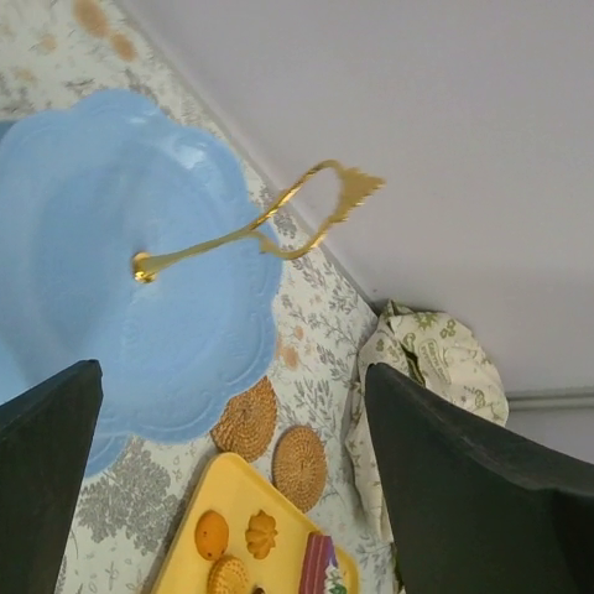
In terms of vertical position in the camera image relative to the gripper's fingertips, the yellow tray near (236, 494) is further down.
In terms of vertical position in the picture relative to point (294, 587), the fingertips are further up.
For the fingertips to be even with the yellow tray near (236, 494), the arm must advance 11.7 cm.
